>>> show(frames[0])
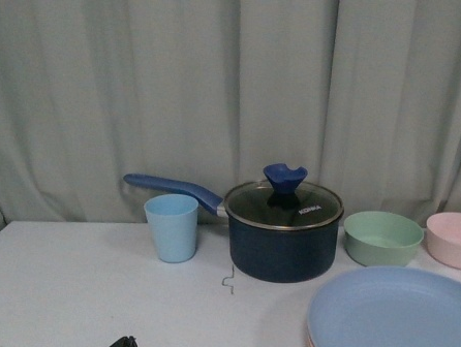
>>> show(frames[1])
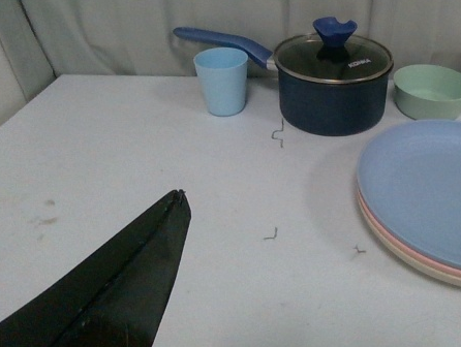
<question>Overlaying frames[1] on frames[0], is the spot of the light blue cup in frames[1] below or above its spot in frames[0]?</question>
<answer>Above.</answer>
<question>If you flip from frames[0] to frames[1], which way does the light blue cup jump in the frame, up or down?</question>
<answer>Up.</answer>
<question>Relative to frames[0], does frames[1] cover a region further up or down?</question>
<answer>Down.</answer>
